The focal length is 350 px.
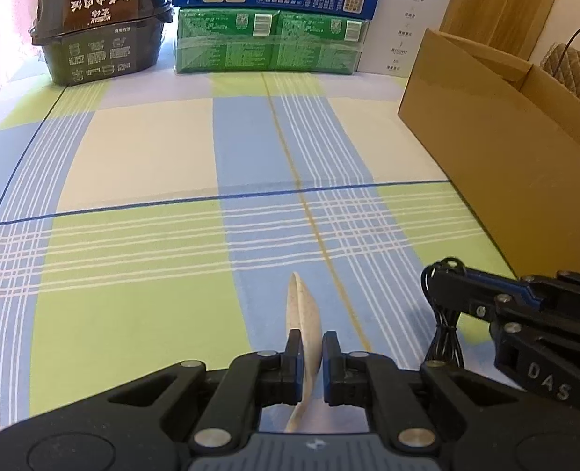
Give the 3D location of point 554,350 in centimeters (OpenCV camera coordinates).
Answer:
(10.7, 4.6, 10.5)

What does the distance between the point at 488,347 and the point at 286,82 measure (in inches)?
15.64

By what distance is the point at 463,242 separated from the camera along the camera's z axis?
11.24 inches

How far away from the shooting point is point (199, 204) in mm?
271

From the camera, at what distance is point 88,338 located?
0.18m

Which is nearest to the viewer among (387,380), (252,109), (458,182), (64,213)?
(387,380)

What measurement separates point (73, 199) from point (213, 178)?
127 millimetres

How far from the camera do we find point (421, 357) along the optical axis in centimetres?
20.5

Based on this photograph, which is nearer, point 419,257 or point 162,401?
point 162,401

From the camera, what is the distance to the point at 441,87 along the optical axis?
0.33m

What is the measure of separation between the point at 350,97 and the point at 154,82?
10.29 inches

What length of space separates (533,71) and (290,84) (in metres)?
0.36

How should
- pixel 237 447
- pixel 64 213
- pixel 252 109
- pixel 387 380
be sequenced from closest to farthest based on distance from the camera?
pixel 237 447, pixel 387 380, pixel 64 213, pixel 252 109

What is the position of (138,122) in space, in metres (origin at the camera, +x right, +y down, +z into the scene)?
(-0.165, -0.123, 0.339)

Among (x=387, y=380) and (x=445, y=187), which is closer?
(x=387, y=380)

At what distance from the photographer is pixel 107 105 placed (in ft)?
1.18

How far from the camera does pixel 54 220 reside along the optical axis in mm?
239

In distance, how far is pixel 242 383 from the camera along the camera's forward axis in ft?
0.26

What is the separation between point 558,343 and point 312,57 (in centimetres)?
46.1

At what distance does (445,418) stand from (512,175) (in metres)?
0.26

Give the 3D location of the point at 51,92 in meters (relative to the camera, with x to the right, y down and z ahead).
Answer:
(-0.338, -0.203, 0.374)

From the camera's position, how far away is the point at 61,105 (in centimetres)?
35.2
